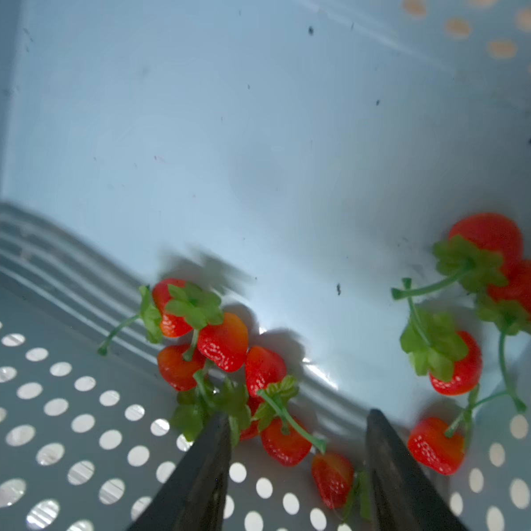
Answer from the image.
**Question:** Across and up/down, how far is the red strawberry at (333, 472) from where the TCP is pointing? Round it.
**Answer:** 0.02 m to the right, 0.06 m down

**Question:** Let me know the depth of the red strawberry at (333, 472). Round it.
**Answer:** 0.15 m

